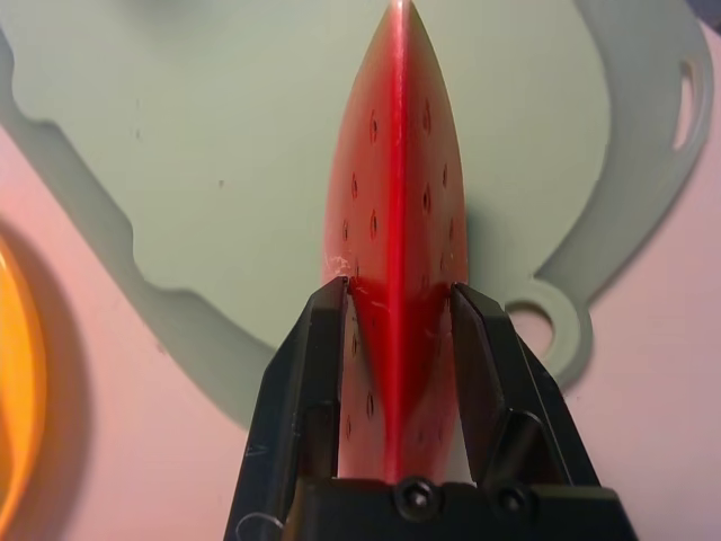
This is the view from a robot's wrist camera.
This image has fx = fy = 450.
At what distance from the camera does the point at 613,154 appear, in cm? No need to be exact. It's 14 centimetres away.
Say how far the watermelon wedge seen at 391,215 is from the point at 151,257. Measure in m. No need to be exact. I get 0.12 metres.
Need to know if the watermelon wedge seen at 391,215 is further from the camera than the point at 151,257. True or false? false
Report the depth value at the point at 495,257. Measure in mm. Roughly 154 millimetres from the viewpoint.
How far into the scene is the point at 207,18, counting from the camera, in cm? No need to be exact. Depth: 18 centimetres.
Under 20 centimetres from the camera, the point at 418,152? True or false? true
